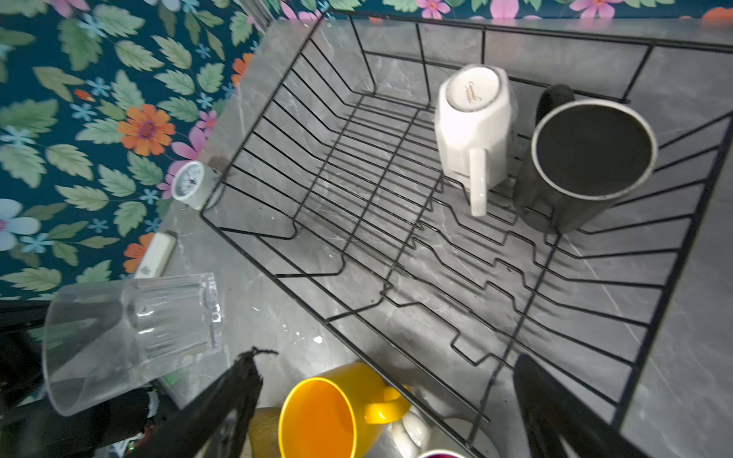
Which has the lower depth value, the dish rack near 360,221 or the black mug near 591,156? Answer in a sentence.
The dish rack near 360,221 and the black mug near 591,156 differ in depth, and the closer of them is the black mug.
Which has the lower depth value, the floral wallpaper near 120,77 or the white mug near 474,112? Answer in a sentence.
The floral wallpaper near 120,77 and the white mug near 474,112 differ in depth, and the closer of them is the white mug.
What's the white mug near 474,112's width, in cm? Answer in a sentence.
The white mug near 474,112 measures 6.6 centimeters across.
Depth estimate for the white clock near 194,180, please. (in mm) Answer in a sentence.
Looking through the camera, the white clock near 194,180 is about 504 millimeters away.
